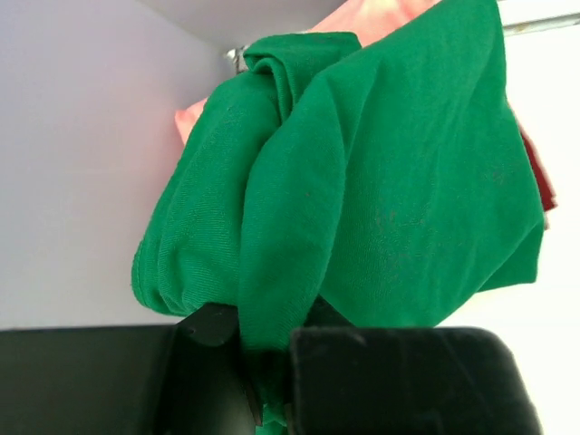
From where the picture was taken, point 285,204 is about 9.9 cm away.
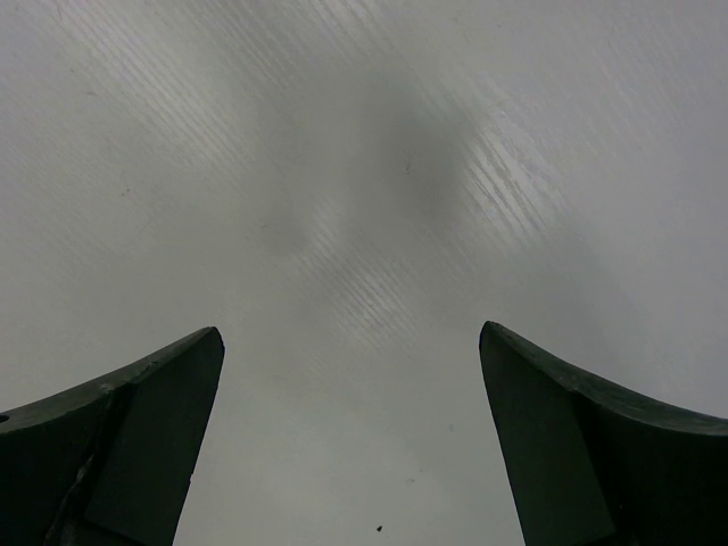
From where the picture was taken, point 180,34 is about 17.1 cm away.
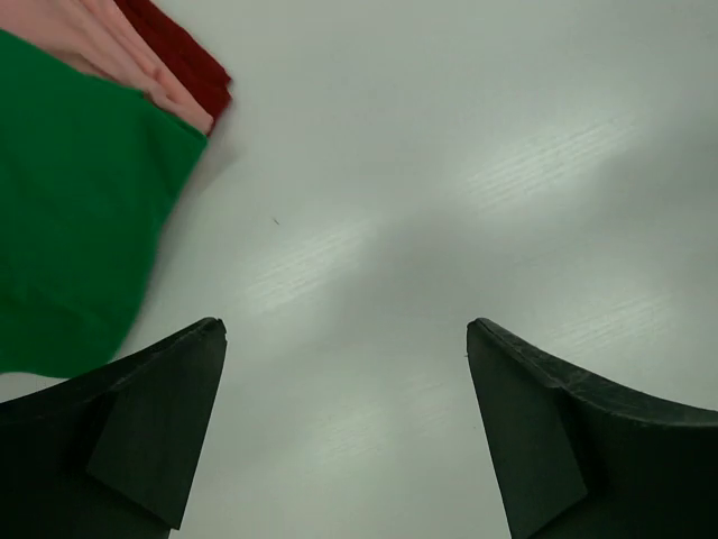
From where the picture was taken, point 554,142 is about 33.5 cm away.
